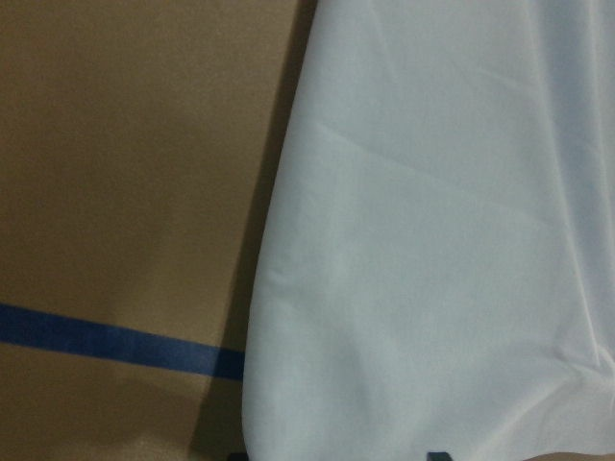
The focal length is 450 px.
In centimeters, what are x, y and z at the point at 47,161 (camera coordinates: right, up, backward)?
(-7.0, 1.9, -12.0)

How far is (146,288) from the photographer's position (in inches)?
5.47

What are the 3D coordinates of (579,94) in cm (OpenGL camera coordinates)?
(16.1, 8.2, -26.4)

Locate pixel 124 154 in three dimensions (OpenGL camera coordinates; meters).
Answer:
(-0.054, 0.023, -0.131)

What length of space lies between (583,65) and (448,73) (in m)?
0.12

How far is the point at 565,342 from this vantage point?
0.946 feet

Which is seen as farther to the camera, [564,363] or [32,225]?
[564,363]

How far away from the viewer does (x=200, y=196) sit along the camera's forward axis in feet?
0.48

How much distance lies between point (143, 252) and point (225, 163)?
0.127 ft

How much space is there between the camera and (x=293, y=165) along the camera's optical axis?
6.34 inches

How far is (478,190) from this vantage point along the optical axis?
8.71 inches

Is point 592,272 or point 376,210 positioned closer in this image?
point 376,210

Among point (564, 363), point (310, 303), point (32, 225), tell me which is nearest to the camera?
point (32, 225)

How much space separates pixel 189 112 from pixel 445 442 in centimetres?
19.8

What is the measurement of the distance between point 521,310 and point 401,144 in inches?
5.30

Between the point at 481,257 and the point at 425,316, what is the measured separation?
1.85 inches

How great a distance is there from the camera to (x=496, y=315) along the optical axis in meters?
0.24

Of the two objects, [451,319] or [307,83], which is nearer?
[307,83]

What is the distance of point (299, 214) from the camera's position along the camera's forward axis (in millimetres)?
164

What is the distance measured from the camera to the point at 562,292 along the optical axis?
0.28m

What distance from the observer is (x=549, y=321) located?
27.5cm

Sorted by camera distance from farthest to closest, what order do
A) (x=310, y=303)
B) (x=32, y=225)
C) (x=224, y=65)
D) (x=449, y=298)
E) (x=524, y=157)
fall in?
(x=524, y=157), (x=449, y=298), (x=310, y=303), (x=224, y=65), (x=32, y=225)

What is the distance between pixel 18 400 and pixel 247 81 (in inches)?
4.61
